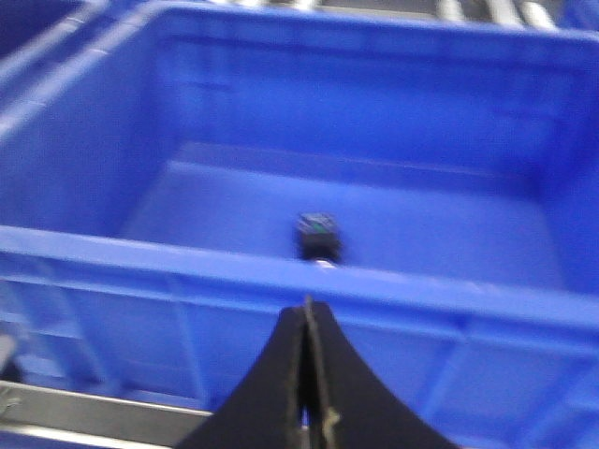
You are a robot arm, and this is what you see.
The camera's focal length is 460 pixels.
i need the depth for point (241, 244)
a: 43.0 cm
b: 85.7 cm
a: 43.0 cm
From where this photo was taken, how far away is point (343, 213)?
a: 73.8 cm
b: 46.2 cm
c: 117.9 cm
b: 46.2 cm
Please report the distance between the lens and point (230, 302).
a: 42.7 cm
b: 22.1 cm
b: 22.1 cm
does point (596, 87) exceed 31 cm in distance from the camera
a: Yes
b: No
a: Yes
By how much does the camera's distance to point (360, 107) exceed its distance to point (511, 347)?
a: 26.8 cm
b: 14.5 cm
c: 4.2 cm
d: 7.8 cm
a: 26.8 cm
Let me know whether point (544, 392) is farther from the camera than 43 cm.
a: No
b: Yes
a: No
Point (241, 244) and point (360, 107): distance?
a: 11.7 cm
b: 19.0 cm
b: 19.0 cm
How far would I have to move to get from point (511, 347) to point (230, 302) in a straight line?
a: 13.1 cm
b: 27.1 cm
c: 6.4 cm
a: 13.1 cm
